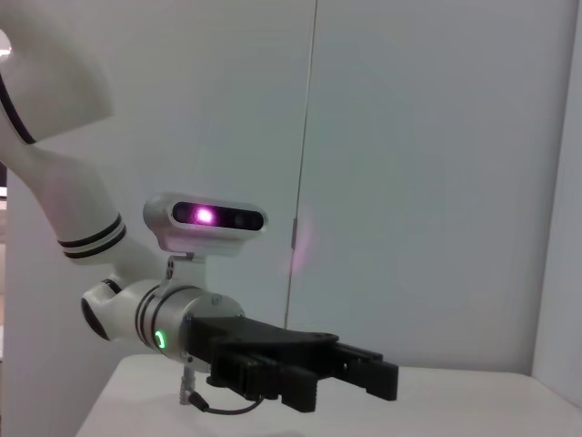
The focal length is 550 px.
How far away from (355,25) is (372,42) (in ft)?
0.109

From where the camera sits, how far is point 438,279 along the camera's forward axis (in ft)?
2.765

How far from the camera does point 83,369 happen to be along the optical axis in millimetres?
804

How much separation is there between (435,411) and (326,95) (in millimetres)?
446

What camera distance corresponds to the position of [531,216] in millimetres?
844

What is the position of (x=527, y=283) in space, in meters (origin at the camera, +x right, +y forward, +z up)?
(0.356, 0.857, -0.097)

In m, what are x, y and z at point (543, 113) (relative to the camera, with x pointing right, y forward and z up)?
(0.366, 0.826, 0.159)

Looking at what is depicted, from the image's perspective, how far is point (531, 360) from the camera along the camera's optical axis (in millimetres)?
872

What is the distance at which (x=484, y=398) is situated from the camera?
0.753 meters

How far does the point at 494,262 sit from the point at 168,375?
50.4 cm

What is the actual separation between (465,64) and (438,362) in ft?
1.481

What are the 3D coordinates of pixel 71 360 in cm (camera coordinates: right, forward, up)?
(-32.4, 80.0, -20.0)

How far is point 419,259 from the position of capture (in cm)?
83.5

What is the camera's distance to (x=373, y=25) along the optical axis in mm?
775

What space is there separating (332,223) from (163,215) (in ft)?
1.405

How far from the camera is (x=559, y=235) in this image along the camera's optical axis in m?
0.826

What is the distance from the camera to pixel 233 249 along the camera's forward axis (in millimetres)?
461

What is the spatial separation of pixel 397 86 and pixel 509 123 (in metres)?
0.180
